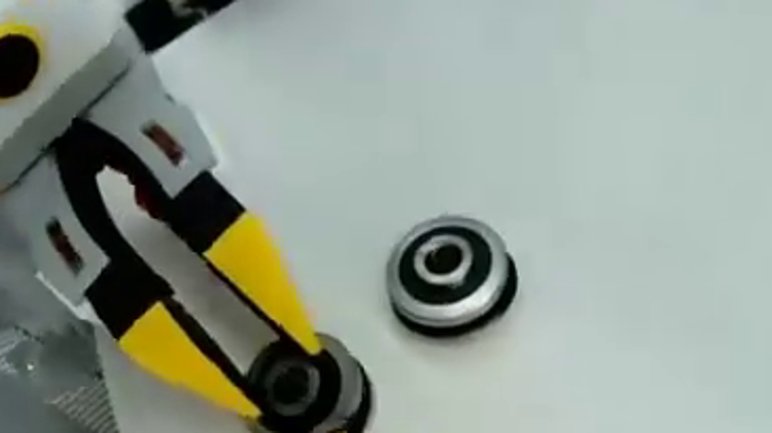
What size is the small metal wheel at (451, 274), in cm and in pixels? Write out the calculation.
Physical span ≈ 4.1 cm
Edge pixels: (391, 304), (504, 248)
Span in pixels = sqrt((504 - 391)^2 + (304 - 248)^2) = 126 px
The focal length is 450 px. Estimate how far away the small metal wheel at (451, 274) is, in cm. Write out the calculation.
Distance from the camera = focal length * physical span / span in pixels = 450 * 4.1 / 126 = 14.6 cm
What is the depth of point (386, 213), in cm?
19.4
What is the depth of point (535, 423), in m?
0.12
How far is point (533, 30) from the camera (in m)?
0.26
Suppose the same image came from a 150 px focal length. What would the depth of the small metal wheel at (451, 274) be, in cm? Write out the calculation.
Distance from the camera = focal length * physical span / span in pixels = 150 * 4.1 / 126 = 4.9 cm
